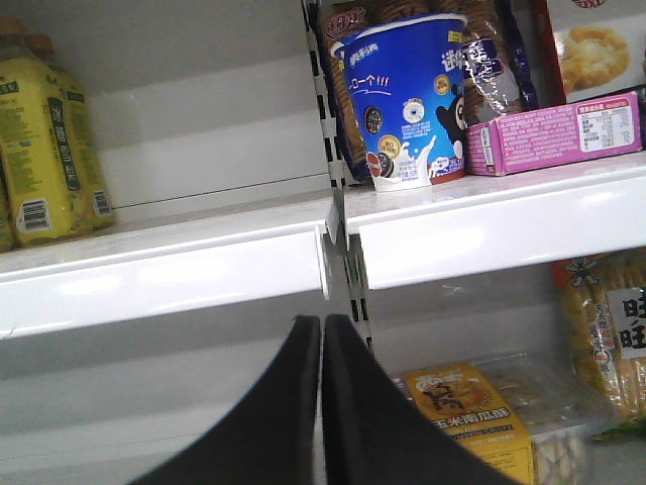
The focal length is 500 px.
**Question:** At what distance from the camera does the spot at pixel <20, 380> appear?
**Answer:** approx. 0.631 metres

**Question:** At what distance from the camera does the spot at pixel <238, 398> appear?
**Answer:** approx. 0.634 metres

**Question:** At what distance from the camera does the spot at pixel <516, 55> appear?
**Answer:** approx. 0.506 metres

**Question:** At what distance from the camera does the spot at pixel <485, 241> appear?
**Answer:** approx. 0.215 metres

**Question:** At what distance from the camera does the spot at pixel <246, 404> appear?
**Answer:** approx. 0.079 metres

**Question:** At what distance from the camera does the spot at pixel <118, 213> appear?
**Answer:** approx. 0.597 metres

